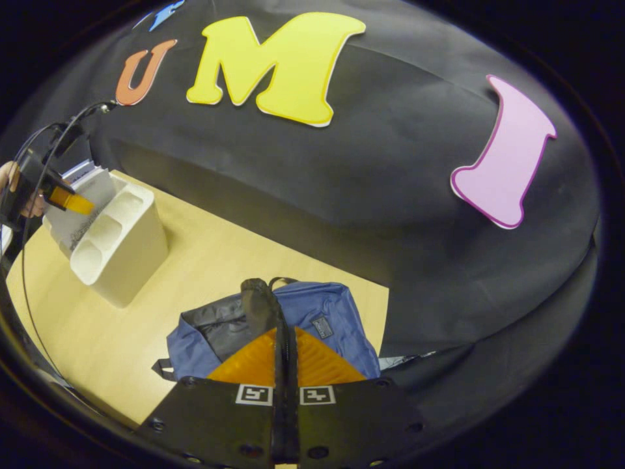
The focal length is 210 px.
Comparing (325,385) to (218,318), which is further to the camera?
(218,318)

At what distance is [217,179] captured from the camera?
0.460 metres

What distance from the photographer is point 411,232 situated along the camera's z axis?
381mm

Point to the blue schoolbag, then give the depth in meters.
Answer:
(336,312), 0.387 meters

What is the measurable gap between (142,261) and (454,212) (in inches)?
23.95

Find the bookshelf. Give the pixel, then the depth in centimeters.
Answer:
[125, 251], 27.2 centimeters

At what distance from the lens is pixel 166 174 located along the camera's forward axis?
0.518 m

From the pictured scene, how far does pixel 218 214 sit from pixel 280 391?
58.9 cm

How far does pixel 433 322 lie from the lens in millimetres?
525

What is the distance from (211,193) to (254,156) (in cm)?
19.0

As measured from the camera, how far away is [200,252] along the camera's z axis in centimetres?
48.2

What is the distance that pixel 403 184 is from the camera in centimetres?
32.6

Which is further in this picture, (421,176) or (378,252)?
(378,252)

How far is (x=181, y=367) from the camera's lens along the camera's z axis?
0.254 m

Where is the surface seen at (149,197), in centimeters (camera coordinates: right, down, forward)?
(-30.4, -9.0, 31.6)

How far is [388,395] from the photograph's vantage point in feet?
0.182

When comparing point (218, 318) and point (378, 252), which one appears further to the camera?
point (378, 252)

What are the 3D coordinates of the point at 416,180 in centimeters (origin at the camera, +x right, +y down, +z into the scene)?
(17.1, -10.3, 31.1)
